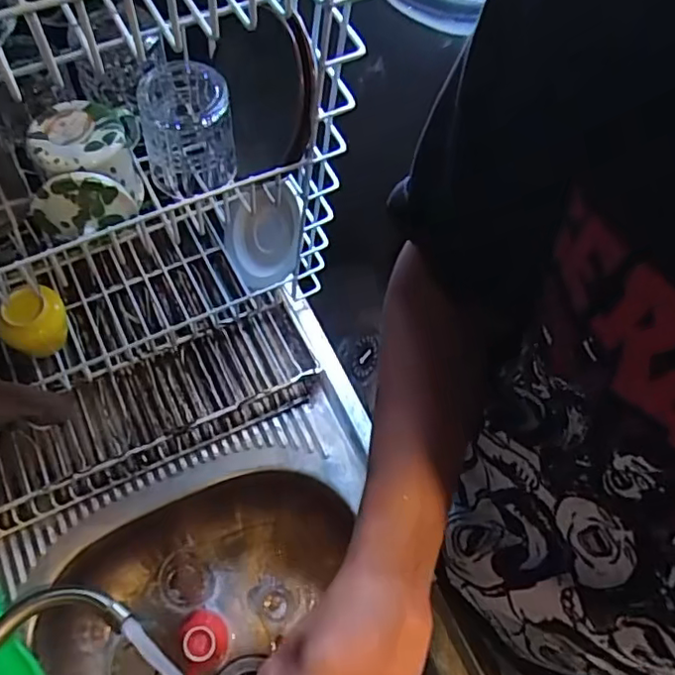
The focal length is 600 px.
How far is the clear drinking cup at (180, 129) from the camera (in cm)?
52.8
